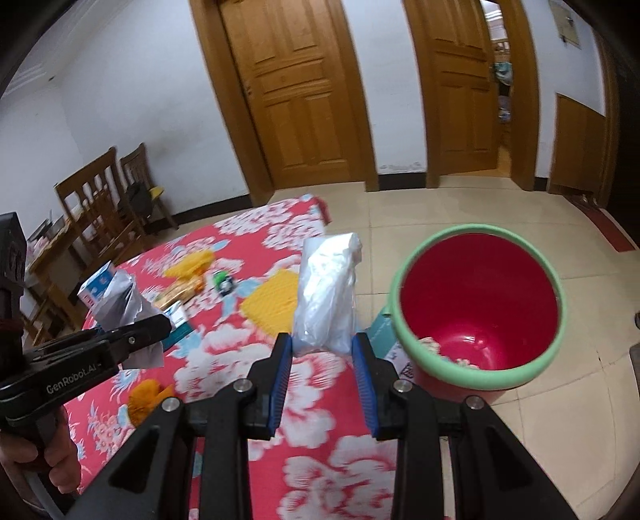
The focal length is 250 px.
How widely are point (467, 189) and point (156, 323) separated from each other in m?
1.92

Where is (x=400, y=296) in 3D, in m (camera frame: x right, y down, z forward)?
(0.101, 0.024, 0.302)

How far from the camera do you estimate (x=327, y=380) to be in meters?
0.20

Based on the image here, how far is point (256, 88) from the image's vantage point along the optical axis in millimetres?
1424

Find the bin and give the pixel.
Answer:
[558, 332]

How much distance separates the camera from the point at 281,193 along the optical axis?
1.98 m

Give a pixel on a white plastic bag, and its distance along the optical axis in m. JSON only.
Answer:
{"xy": [326, 288], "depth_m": 0.127}

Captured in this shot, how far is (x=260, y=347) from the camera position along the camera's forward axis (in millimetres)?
240

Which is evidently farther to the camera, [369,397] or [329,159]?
[329,159]

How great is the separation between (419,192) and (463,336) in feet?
4.50

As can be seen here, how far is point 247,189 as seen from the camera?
1797 mm

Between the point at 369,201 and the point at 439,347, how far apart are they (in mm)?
1310

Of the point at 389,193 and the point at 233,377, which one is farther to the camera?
the point at 389,193

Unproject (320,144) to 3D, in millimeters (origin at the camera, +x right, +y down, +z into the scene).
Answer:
(-2, -1023, 1690)

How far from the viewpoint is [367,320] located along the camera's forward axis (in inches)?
36.01

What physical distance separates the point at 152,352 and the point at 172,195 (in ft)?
7.44

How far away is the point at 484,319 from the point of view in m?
0.41

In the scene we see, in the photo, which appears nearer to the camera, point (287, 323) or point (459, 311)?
point (287, 323)

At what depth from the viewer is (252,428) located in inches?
2.50
